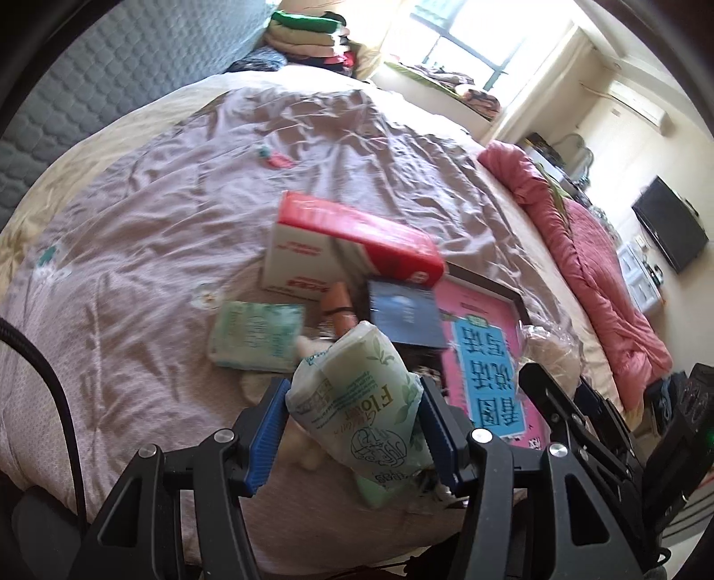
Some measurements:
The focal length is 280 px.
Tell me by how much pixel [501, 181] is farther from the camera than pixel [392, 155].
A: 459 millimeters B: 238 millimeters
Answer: A
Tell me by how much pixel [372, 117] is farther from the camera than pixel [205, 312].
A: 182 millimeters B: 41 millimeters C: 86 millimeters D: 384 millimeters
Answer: D
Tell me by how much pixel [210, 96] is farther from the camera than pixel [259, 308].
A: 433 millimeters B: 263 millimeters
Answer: B
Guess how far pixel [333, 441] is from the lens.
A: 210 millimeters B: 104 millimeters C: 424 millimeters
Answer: B
